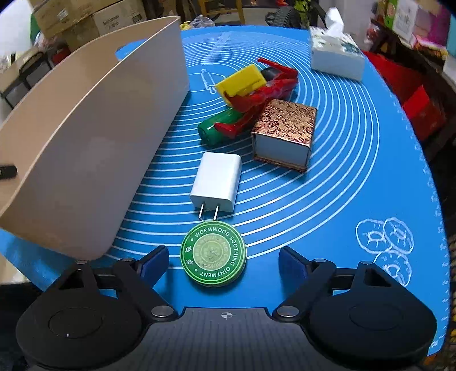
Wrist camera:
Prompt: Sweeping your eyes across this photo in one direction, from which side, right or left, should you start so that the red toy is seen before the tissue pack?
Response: left

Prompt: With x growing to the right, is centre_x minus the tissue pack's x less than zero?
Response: yes

